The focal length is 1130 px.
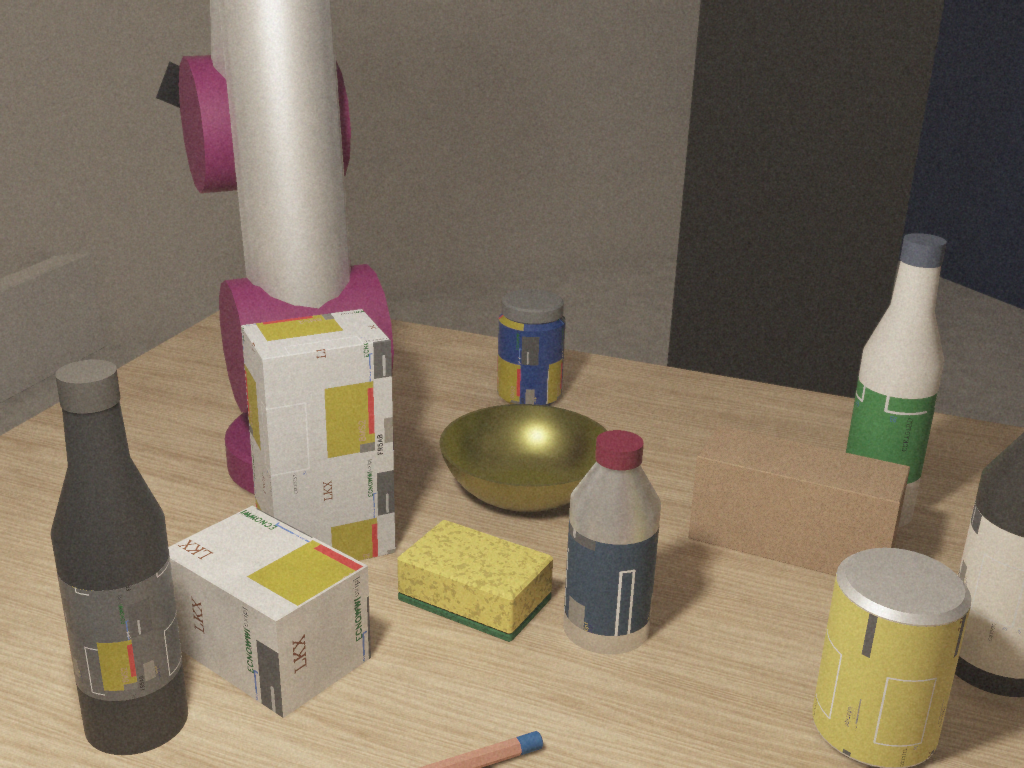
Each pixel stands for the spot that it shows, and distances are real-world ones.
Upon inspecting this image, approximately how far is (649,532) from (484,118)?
309.4 cm

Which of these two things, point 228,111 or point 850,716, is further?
point 228,111

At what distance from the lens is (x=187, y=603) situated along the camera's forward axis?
0.71 m

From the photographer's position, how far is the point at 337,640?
2.316 feet

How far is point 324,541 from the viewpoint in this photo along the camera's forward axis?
2.694 feet

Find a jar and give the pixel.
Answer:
(531, 347)

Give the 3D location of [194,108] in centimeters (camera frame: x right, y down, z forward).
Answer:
(-24.9, -21.6, 88.5)

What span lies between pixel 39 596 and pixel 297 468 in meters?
0.20

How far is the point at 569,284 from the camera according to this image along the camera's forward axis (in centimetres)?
394.0

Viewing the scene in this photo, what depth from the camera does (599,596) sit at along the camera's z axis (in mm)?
732

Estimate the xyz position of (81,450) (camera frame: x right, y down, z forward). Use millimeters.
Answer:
(-224, 35, 587)

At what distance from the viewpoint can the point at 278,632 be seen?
2.165 feet

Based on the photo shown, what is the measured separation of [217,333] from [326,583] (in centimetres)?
60.7

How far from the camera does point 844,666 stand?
2.126 feet

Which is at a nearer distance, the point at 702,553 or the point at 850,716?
the point at 850,716

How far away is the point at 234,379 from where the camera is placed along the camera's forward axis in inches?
36.29

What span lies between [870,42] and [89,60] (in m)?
2.05

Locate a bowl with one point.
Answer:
(521, 454)

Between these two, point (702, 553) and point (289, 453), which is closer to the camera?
point (289, 453)
